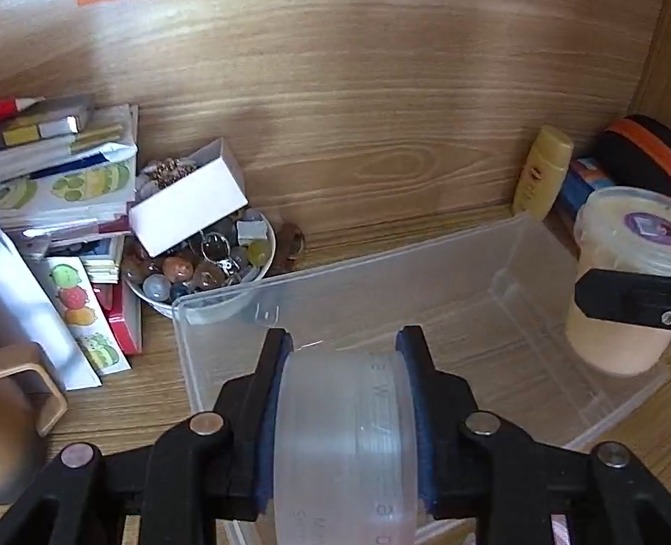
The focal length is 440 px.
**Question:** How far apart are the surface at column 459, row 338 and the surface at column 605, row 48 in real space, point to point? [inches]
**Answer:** 12.5 in

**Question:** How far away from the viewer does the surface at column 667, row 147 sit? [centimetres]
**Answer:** That's 30.8 cm.

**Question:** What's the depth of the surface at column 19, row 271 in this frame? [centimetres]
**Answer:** Estimated at 17.3 cm.

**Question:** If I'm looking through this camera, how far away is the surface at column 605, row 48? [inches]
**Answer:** It's roughly 12.9 in from the lens.

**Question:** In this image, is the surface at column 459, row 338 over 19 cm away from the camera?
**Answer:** yes

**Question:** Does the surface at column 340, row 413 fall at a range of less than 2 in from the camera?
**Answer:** no

